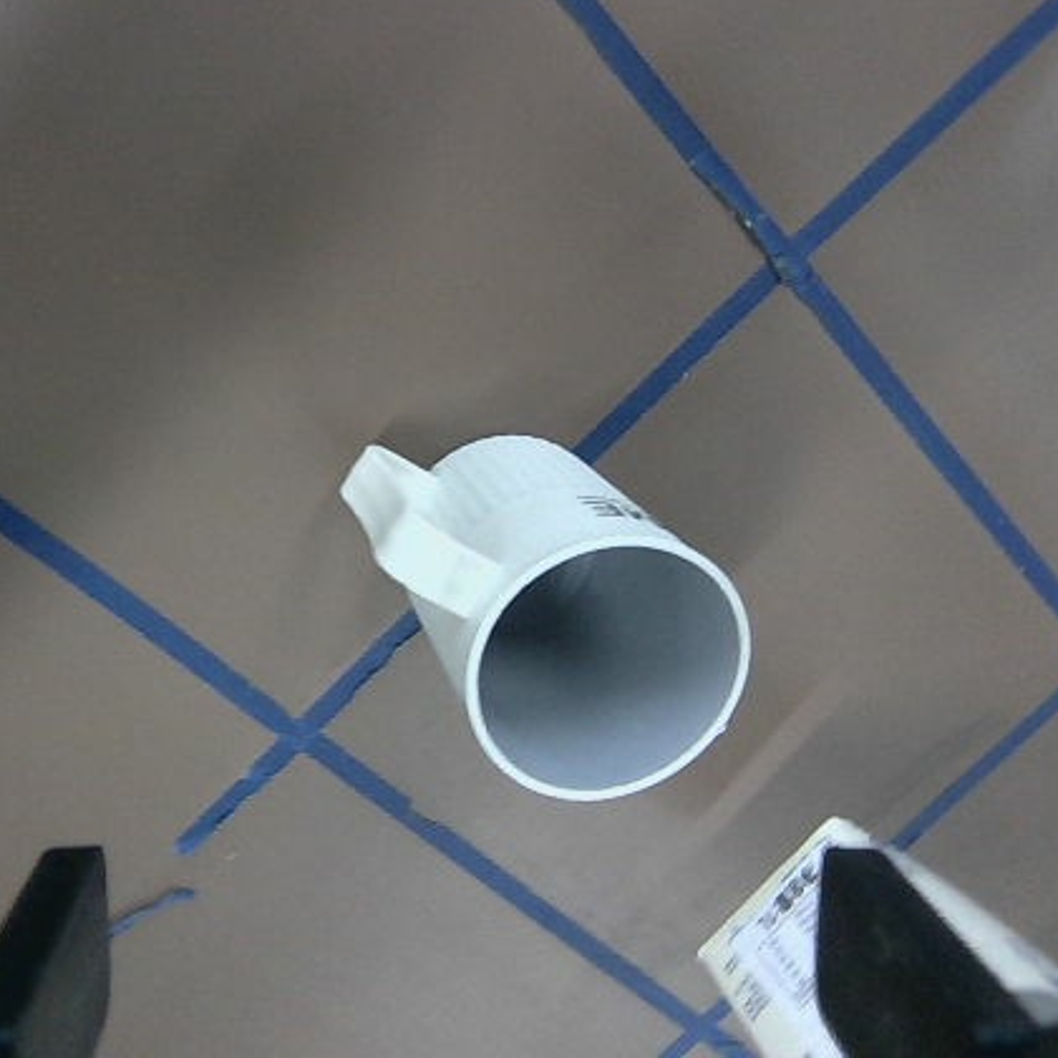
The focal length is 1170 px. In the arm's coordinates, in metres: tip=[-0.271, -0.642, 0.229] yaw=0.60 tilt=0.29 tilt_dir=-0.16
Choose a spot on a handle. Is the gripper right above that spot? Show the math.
Handle: at (391, 492)
Going straight down, the gripper lands at: (252, 425)
Offset right in the image ≈ 0.033 m
Offset up in the image ≈ -0.007 m
Image right, in the arm's axes = (cos(yaw), sin(yaw)) = (cos(0.60), sin(0.60)) = (0.825, 0.565)
Image up, in the arm's axes = (-sin(yaw), cos(yaw)) = (-0.565, 0.825)
Move = offset right * image right + offset up * image up = 0.033 * (0.825, 0.565) + (-0.007) * (-0.565, 0.825) = (0.031, 0.013) m
Goal = tip + move = (-0.271, -0.642) + (0.031, 0.013) = (-0.240, -0.629) m
Length of the move = sqrt(0.031^2 + 0.013^2) = 0.034 m
Lined up (within 0.02 m)? 0.034 >= 0.02, so no
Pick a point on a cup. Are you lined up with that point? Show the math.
Cup: at (593, 643)
Going straight down, the gripper lands at: (252, 425)
Offset right in the image ≈ 0.105 m
Offset up in the image ≈ -0.074 m
Image right, in the arm's axes = (cos(yaw), sin(yaw)) = (cos(0.60), sin(0.60)) = (0.825, 0.565)
Image up, in the arm's axes = (-sin(yaw), cos(yaw)) = (-0.565, 0.825)
Move = offset right * image right + offset up * image up = 0.105 * (0.825, 0.565) + (-0.074) * (-0.565, 0.825) = (0.128, -0.002) m
Goal = tip + move = (-0.271, -0.642) + (0.128, -0.002) = (-0.143, -0.644) m
Length of the move = sqrt(0.128^2 + (-0.002)^2) = 0.128 m
Lined up (within 0.02 m)? 0.128 >= 0.02, so no
